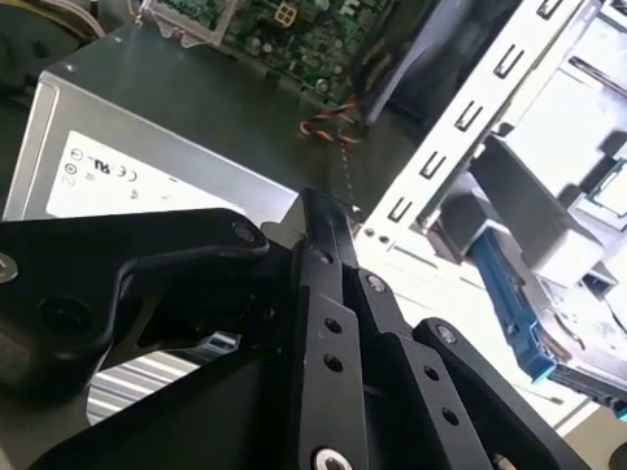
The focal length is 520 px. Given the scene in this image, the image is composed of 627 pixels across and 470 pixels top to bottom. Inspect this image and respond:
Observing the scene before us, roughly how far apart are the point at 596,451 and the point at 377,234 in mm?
2129

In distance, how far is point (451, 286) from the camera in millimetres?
445

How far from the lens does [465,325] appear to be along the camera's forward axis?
1.535ft

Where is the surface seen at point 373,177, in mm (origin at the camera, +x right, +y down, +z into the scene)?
(27, -27, 237)

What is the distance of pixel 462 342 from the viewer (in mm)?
114

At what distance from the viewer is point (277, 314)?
0.340 ft

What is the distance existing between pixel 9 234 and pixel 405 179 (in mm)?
149

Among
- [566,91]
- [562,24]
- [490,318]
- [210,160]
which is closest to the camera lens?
[562,24]

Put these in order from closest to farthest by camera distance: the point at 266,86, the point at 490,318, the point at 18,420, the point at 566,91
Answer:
the point at 18,420
the point at 266,86
the point at 566,91
the point at 490,318

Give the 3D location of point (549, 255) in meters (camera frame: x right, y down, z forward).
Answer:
(0.116, 0.010, 0.255)

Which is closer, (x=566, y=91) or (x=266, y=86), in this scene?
(x=266, y=86)

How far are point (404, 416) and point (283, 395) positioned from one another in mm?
22

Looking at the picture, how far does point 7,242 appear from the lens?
0.08m

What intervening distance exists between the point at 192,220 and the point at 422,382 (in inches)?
2.16

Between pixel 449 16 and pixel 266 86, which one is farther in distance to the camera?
pixel 266 86

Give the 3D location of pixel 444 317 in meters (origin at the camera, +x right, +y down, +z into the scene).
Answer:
(0.117, 0.074, 0.463)

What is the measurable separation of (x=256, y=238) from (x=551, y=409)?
523 mm

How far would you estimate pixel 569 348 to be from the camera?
0.29 m

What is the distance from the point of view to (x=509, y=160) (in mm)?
336

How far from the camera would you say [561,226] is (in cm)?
25.5

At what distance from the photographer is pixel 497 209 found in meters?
0.32

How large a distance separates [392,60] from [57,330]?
0.18m

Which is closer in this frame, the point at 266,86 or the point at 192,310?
the point at 192,310
